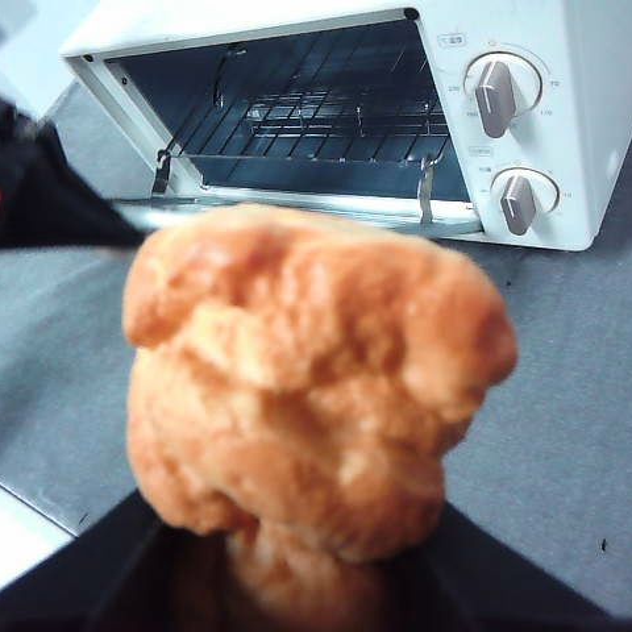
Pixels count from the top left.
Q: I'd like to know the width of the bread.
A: 0.045 m
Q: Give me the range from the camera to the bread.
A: 0.072 m
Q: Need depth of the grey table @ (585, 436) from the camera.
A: 0.329 m
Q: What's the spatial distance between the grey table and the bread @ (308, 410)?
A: 0.310 m
